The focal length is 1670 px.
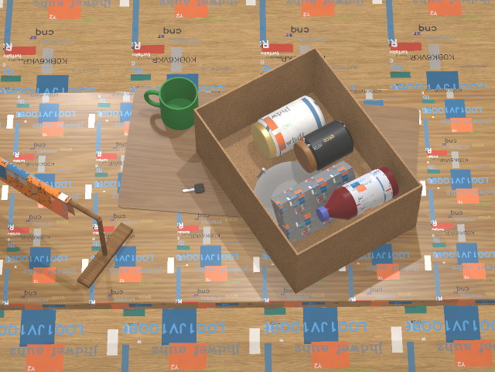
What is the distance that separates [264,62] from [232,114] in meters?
1.328

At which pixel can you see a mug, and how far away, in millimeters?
[175,102], 3658 millimeters

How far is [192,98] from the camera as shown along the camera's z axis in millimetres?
3647

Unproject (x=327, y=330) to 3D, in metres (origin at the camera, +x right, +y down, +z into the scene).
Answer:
(0.213, 0.383, 4.430)

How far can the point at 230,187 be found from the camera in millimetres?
3482

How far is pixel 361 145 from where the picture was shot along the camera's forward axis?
3554 mm

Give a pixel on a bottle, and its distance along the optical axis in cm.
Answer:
(360, 195), 339.0 cm

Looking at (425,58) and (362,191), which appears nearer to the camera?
(362,191)

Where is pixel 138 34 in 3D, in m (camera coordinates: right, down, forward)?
(-0.320, -0.445, 4.911)

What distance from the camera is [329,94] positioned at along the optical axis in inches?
140.89

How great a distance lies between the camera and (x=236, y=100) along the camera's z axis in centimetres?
351.3

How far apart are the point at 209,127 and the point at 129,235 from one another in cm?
28.5

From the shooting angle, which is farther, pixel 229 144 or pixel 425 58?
pixel 425 58

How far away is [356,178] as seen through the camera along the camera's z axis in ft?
11.682

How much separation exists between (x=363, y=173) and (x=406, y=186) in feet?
0.519

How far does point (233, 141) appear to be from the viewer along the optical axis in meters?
3.609

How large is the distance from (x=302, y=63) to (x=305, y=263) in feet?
1.532

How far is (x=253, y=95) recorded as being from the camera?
11.606 feet
